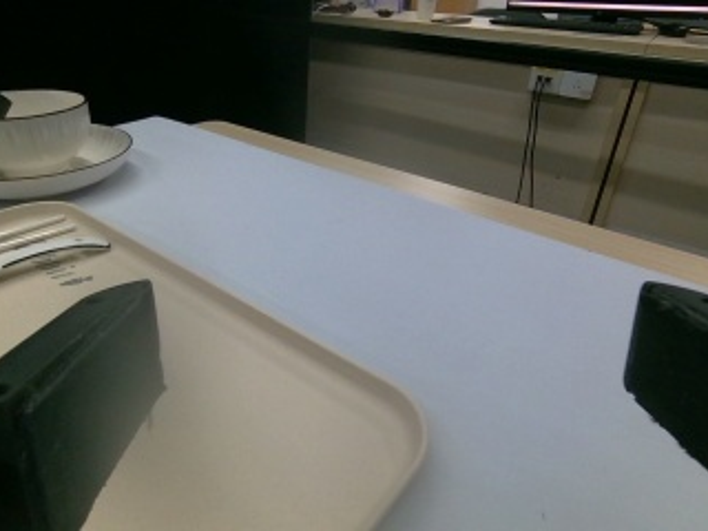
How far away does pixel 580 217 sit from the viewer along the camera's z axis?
1.472 metres

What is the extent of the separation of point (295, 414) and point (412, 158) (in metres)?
1.565

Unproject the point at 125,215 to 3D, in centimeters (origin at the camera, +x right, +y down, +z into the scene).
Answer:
(-19.5, -4.3, 40.7)

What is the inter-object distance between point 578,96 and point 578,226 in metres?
1.020

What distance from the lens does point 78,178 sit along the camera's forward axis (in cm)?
42.0

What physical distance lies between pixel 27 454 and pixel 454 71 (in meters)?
1.610

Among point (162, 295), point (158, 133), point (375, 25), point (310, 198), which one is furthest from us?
point (375, 25)

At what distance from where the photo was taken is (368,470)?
203 mm

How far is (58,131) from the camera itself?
0.419 metres

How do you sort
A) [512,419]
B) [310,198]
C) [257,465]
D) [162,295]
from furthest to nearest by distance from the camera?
1. [310,198]
2. [162,295]
3. [512,419]
4. [257,465]

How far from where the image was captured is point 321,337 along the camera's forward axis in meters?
0.280

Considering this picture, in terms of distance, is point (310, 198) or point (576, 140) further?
point (576, 140)

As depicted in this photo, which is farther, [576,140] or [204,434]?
[576,140]

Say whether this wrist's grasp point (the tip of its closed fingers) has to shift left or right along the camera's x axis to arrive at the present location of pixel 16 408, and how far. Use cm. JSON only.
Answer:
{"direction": "left", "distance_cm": 4.5}

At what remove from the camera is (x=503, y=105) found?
4.767ft

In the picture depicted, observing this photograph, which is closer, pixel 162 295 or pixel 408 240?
pixel 162 295

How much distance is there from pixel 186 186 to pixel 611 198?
1.321 m

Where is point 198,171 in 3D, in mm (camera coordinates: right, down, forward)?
(-163, -98, 501)

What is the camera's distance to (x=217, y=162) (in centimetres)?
52.4

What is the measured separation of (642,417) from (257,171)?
15.86 inches

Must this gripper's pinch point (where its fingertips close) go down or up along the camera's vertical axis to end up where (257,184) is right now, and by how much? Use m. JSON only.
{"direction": "up", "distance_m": 0.086}

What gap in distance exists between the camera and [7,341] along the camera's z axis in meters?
0.261

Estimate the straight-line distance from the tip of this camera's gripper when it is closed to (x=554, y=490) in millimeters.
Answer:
147

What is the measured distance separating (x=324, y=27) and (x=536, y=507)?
1468 millimetres

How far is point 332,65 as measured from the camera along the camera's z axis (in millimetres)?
1733

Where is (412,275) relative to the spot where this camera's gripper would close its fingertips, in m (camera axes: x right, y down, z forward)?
(0.034, 0.001, 0.230)

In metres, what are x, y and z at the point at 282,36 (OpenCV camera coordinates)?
(-0.208, -0.662, 1.382)
